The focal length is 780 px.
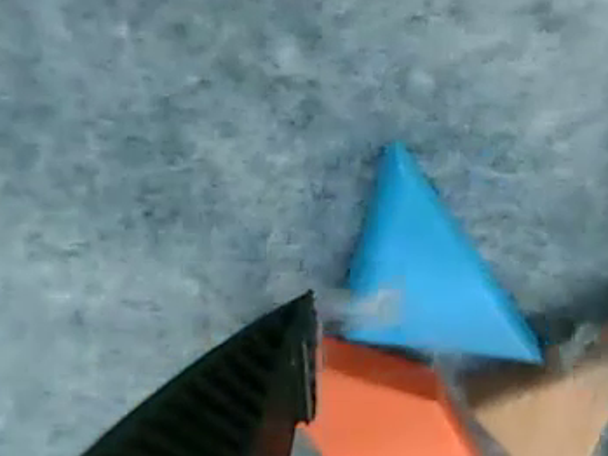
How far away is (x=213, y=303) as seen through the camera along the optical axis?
0.442 ft

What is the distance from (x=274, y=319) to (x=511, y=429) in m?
0.050

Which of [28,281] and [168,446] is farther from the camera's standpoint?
[28,281]

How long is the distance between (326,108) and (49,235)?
0.164 ft

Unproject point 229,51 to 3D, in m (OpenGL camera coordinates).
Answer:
(-0.010, 0.024, -0.105)

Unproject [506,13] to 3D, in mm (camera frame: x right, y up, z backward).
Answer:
(26, 28, -100)

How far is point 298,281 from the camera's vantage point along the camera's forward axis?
13.0 cm

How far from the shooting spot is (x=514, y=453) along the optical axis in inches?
5.55

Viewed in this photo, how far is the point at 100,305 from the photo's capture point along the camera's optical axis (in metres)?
0.136

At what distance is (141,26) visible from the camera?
104 millimetres

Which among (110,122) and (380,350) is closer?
(110,122)

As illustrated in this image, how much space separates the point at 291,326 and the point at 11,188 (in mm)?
47

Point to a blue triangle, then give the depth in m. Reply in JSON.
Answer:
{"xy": [424, 277], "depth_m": 0.119}

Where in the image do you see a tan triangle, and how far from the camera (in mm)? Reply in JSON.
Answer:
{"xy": [558, 418], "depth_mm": 133}

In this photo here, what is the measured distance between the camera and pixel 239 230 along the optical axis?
0.409 ft

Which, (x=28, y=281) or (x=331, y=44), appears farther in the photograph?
(x=28, y=281)

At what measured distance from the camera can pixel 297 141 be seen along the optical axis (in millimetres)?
113

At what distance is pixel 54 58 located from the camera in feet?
0.353

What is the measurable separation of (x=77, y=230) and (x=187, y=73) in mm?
35
